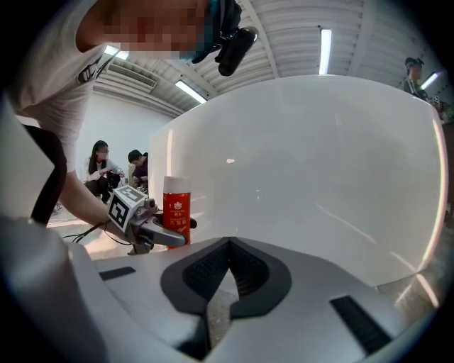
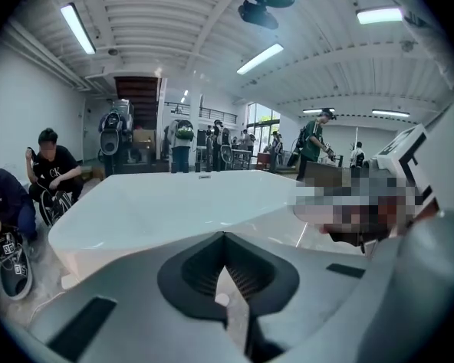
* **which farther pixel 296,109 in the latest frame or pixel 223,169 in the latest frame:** pixel 296,109 in the latest frame
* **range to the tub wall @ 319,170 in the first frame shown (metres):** 0.223
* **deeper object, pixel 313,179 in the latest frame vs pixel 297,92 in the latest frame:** pixel 297,92 in the latest frame
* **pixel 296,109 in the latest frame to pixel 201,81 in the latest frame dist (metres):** 3.933
